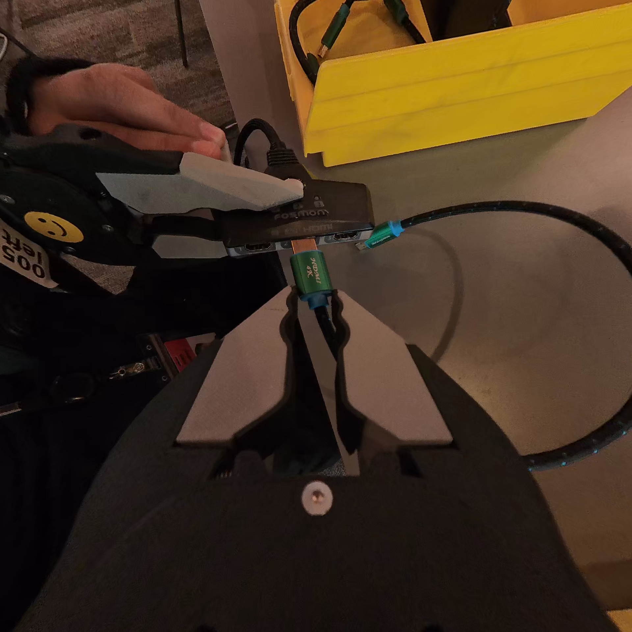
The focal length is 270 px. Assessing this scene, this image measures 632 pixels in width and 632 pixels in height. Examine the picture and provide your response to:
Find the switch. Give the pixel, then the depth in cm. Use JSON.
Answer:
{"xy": [301, 215], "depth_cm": 15.5}

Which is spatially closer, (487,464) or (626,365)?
(487,464)

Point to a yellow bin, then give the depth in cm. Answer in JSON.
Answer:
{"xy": [444, 102], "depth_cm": 20.5}

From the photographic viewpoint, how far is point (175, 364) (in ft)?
1.048

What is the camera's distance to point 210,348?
0.091 m

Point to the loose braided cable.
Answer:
(564, 219)

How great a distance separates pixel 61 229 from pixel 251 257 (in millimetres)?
260

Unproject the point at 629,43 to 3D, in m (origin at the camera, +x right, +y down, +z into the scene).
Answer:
(0.215, -0.187, 0.182)

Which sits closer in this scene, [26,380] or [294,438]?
[26,380]

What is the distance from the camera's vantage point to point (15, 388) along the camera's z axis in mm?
205

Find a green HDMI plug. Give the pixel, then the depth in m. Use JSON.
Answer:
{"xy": [306, 273], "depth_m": 0.146}

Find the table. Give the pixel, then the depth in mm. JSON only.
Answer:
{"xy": [513, 307], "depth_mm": 234}

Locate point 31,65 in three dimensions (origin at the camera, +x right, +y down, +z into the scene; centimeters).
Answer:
(-14.7, -13.0, 13.8)

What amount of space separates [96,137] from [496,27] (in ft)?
0.865

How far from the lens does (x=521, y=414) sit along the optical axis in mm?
219

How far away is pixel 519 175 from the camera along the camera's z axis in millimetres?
253

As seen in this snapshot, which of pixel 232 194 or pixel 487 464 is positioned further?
pixel 232 194

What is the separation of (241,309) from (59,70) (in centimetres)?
29.2

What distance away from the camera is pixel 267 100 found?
0.276 m

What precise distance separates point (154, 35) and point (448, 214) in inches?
71.11

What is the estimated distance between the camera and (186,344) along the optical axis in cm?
34.8

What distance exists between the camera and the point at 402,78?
0.577 ft
